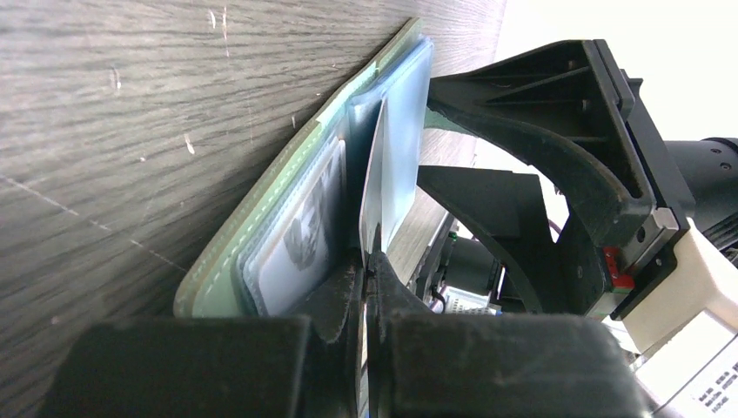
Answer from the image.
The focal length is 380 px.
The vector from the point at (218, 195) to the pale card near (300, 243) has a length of 2.7 cm.
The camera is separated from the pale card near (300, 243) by 9.7 cm.
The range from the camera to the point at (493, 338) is 3.3 cm.
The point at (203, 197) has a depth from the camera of 7.3 cm.
